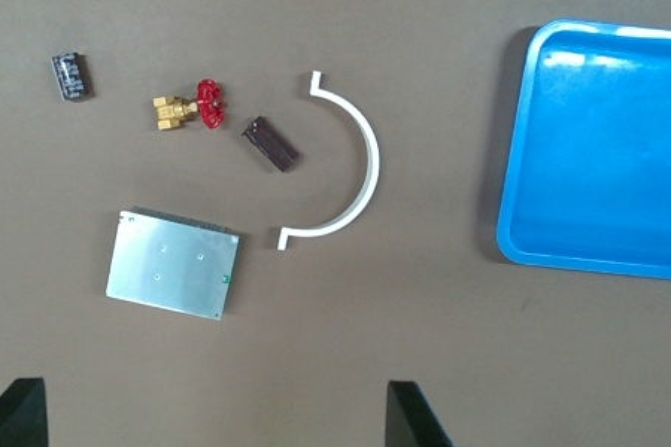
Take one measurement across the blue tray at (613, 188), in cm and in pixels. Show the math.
Physical span ≈ 26.2 cm
Edge pixels: (609, 271), (634, 26)
Span in the image = √((634 − 609)² + (271 − 26)²) = 246 px
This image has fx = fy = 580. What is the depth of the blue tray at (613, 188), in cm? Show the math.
Distance = focal length × physical span ÷ span in the image = 580 × 26.2 ÷ 246 = 61.8 cm
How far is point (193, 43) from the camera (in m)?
0.628
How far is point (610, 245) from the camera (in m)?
0.660
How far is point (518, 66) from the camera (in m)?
0.630
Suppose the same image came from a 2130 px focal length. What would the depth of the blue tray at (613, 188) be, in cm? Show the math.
Distance = focal length × physical span ÷ span in the image = 2130 × 26.2 ÷ 246 = 226.9 cm
